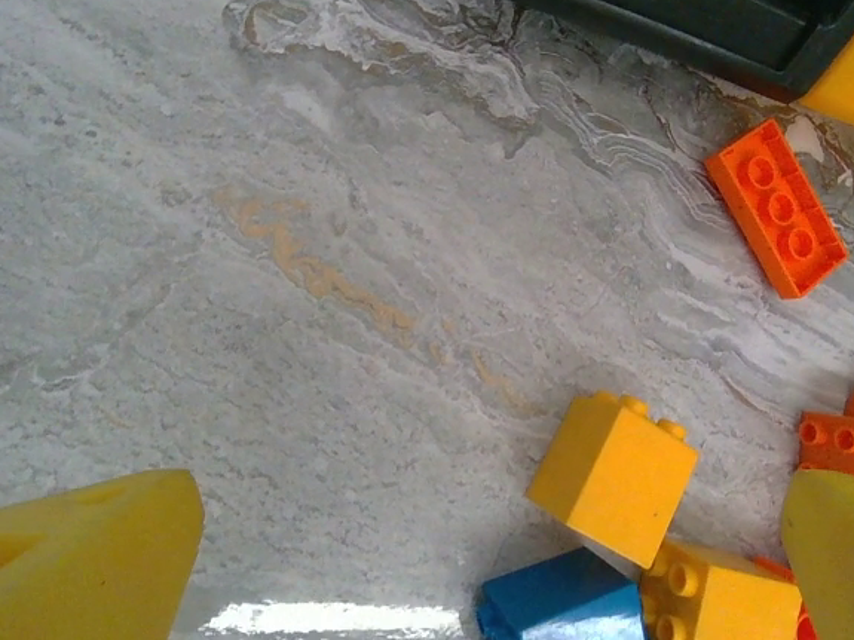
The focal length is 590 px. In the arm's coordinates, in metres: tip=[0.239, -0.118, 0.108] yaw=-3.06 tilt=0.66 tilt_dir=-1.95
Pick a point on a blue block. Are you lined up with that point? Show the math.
Blue block: pixel (569, 596)
Spot straight below the gripper: (391, 434)
Gap right in the picture ≈ 0.048 m
Gap up in the picture ≈ -0.045 m
Picture right, in the arm's axes = (cos(yaw), sin(yaw)) = (cos(-3.06), sin(-3.06)) = (-0.997, -0.082)
Picture up, in the arm's axes = (-sin(yaw), cos(yaw)) = (0.082, -0.997)
Move = gap right · picture right + gap up · picture up = 0.048 · (-0.997, -0.082) + (-0.045) · (0.082, -0.997) = (-0.052, 0.041) m
Goal = tip + move = (0.239, -0.118) + (-0.052, 0.041) = (0.187, -0.077) m
Length of the move = √((-0.052)² + 0.041²) = 0.066 m
Lined up (within 0.02 m)? 0.066 ≥ 0.02, so no
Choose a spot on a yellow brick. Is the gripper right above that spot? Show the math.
Yellow brick: pixel (615, 469)
Spot straight below the gripper: (391, 434)
Gap right in the picture ≈ 0.060 m
Gap up in the picture ≈ -0.009 m
Picture right, in the arm's axes = (cos(yaw), sin(yaw)) = (cos(-3.06), sin(-3.06)) = (-0.997, -0.082)
Picture up, in the arm's axes = (-sin(yaw), cos(yaw)) = (0.082, -0.997)
Move = gap right · picture right + gap up · picture up = 0.060 · (-0.997, -0.082) + (-0.009) · (0.082, -0.997) = (-0.061, 0.004) m
Goal = tip + move = (0.239, -0.118) + (-0.061, 0.004) = (0.178, -0.114) m
Length of the move = √((-0.061)² + 0.004²) = 0.061 m
Lined up (within 0.02 m)? 0.061 ≥ 0.02, so no
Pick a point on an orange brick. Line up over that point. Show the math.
Orange brick: pixel (764, 186)
Spot straight below the gripper: (391, 434)
Gap right in the picture ≈ 0.137 m
Gap up in the picture ≈ 0.089 m
Picture right, in the arm's axes = (cos(yaw), sin(yaw)) = (cos(-3.06), sin(-3.06)) = (-0.997, -0.082)
Picture up, in the arm's axes = (-sin(yaw), cos(yaw)) = (0.082, -0.997)
Move = gap right · picture right + gap up · picture up = 0.137 · (-0.997, -0.082) + 0.089 · (0.082, -0.997) = (-0.129, -0.100) m
Goal = tip + move = (0.239, -0.118) + (-0.129, -0.100) = (0.110, -0.218) m
Length of the move = √((-0.129)² + (-0.100)²) = 0.163 m
Lined up to begin with (within 0.02 m)? 0.163 ≥ 0.02, so no
